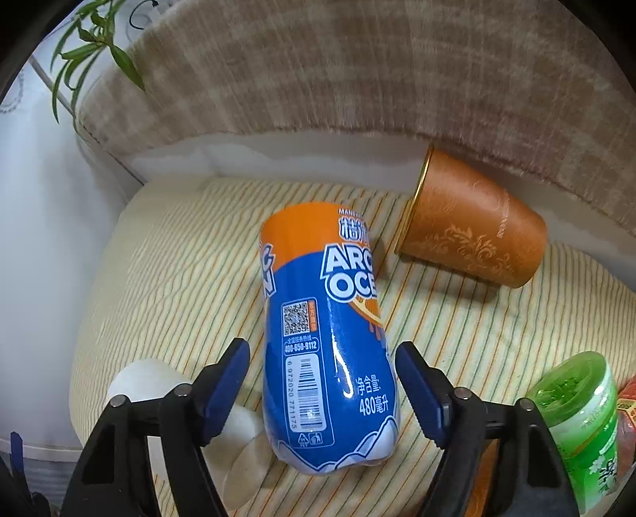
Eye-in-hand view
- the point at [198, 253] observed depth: 20.6cm
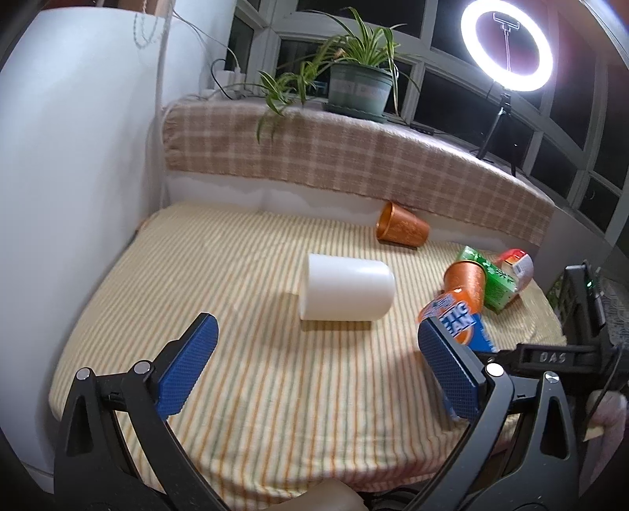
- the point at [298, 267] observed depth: 33.6cm
